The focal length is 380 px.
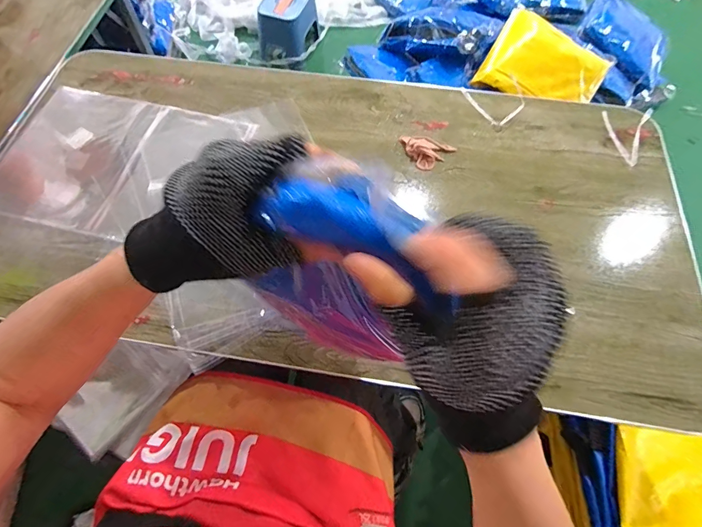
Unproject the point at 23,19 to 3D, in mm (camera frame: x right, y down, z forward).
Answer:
(-768, -568, 873)

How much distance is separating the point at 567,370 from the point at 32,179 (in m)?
0.921

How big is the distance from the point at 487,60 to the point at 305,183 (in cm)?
122.0

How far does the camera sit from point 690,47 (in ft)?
5.688

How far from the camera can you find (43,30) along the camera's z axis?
82.3cm

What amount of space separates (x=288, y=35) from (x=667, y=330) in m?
1.473

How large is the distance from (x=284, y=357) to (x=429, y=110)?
545 mm

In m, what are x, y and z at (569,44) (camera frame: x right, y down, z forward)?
(0.617, -0.620, 1.144)

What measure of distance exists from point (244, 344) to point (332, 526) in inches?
10.31

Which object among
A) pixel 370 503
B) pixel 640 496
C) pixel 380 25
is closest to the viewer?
pixel 370 503

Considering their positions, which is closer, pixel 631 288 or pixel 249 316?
pixel 249 316

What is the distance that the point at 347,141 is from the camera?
2.388ft

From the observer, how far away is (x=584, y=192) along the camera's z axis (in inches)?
27.09

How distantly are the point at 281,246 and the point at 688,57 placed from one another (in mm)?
2237

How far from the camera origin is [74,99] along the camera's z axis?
74.7 centimetres

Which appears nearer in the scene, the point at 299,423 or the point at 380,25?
the point at 299,423

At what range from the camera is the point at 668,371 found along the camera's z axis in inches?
21.59

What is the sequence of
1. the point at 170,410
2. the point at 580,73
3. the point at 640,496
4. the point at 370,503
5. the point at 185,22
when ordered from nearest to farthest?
1. the point at 370,503
2. the point at 170,410
3. the point at 640,496
4. the point at 580,73
5. the point at 185,22

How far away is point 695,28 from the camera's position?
179.9 cm

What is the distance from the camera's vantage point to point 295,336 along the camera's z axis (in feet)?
1.803

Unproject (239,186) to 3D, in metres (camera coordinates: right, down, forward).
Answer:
(-0.061, -0.041, 0.204)

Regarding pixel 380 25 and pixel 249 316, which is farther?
pixel 380 25

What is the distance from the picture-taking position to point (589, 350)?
0.557m
